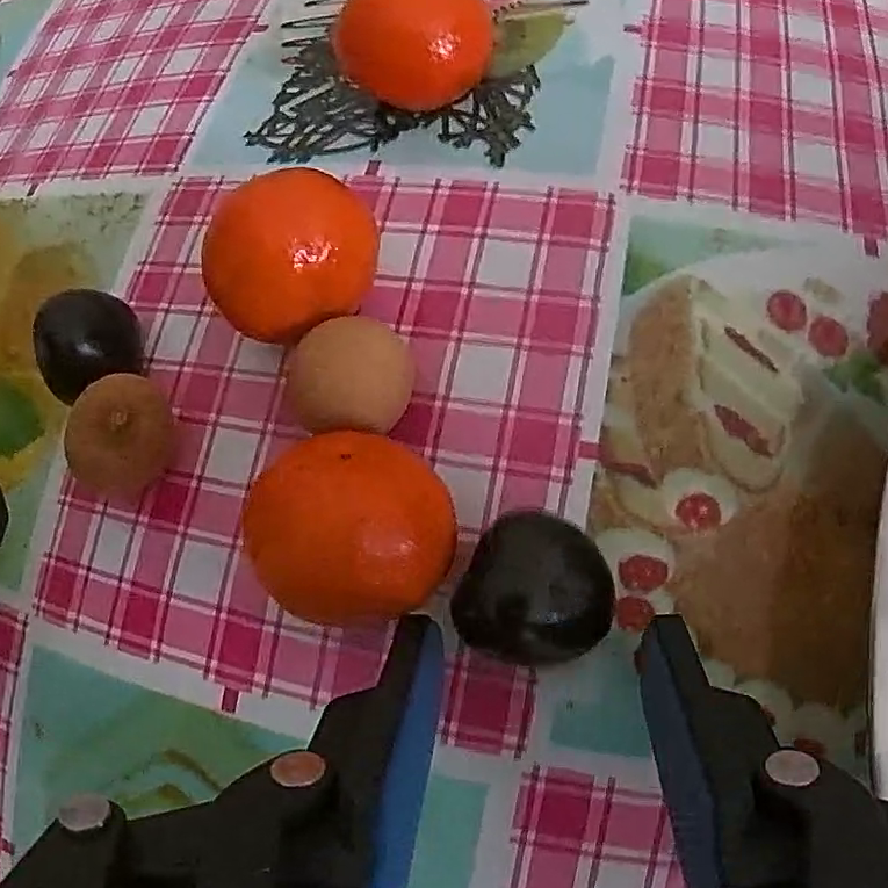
Question: Is the dark plum seen at (534, 596) small enough across to fit a 60 millimeters opening?
A: No
B: Yes
Answer: B

Question: What's the length of the vector from the orange seen at (347, 527) to the dark plum seen at (534, 596)?
A: 8 millimeters
B: 16 millimeters
C: 32 millimeters
D: 4 millimeters
Answer: C

Question: If I'm looking through this camera, how far away is the orange seen at (347, 527)?
A: 37 millimeters
B: 110 millimeters
C: 77 millimeters
D: 53 millimeters
Answer: B

